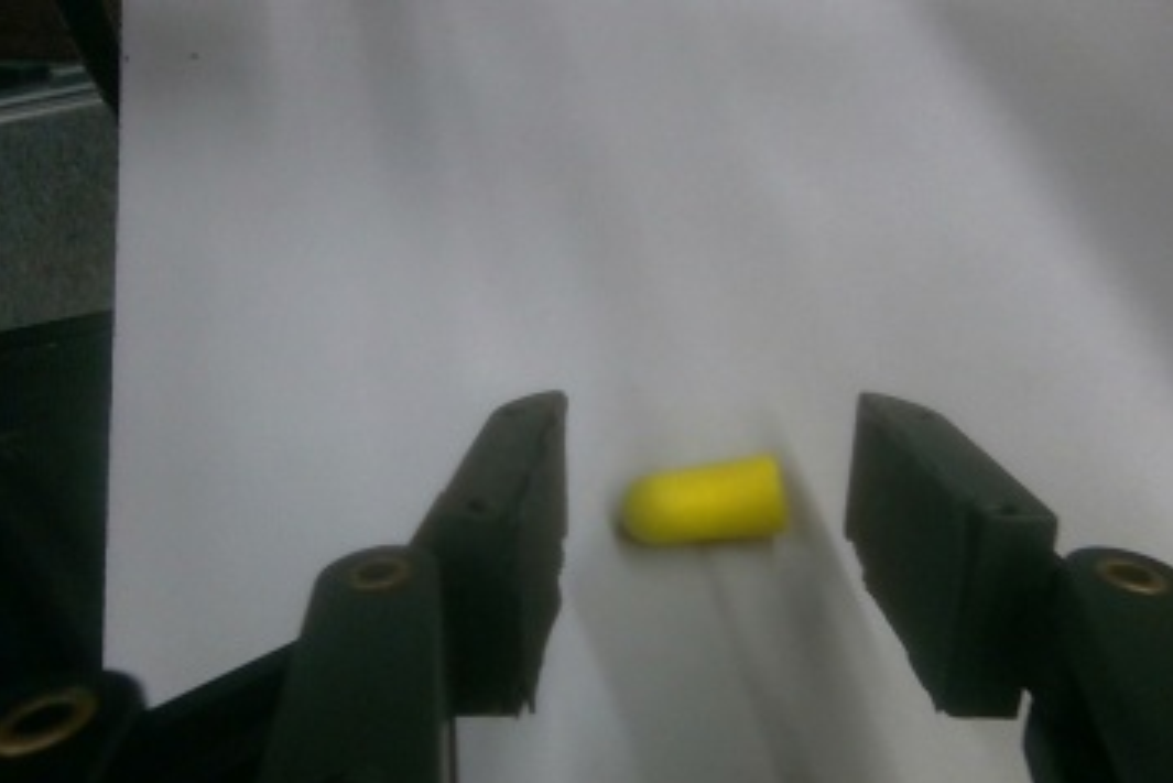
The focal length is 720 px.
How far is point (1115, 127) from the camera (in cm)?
15.7
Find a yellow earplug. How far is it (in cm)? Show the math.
Pixel: (708, 503)
Edge pixels: (625, 507), (780, 495)
Span in pixels = √((780 − 625)² + (507 − 495)²) = 155 px
Actual span ≈ 2.4 cm
Depth = focal length × actual span / span in pixels = 720 × 2.4 / 155 = 11.1 cm
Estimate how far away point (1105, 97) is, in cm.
16.1
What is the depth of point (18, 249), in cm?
82.6
